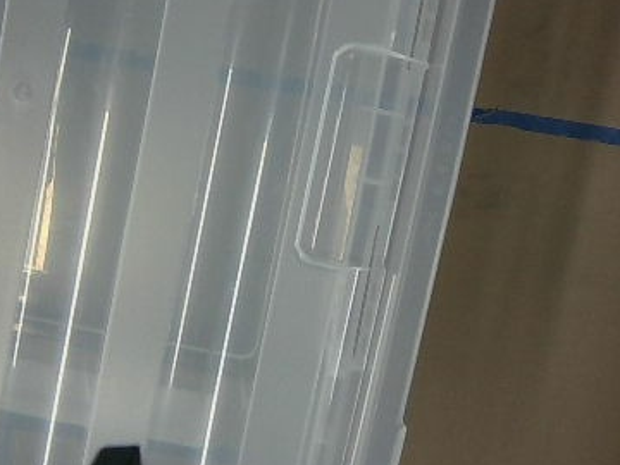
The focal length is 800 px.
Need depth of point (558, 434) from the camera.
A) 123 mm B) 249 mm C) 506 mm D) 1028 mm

C

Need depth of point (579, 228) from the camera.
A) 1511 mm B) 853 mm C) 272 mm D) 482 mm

D

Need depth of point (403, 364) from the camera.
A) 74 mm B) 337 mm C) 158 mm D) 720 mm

B

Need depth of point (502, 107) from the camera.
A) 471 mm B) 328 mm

A

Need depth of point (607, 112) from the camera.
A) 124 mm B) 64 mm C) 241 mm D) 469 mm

D

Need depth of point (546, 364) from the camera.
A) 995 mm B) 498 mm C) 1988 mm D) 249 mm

B

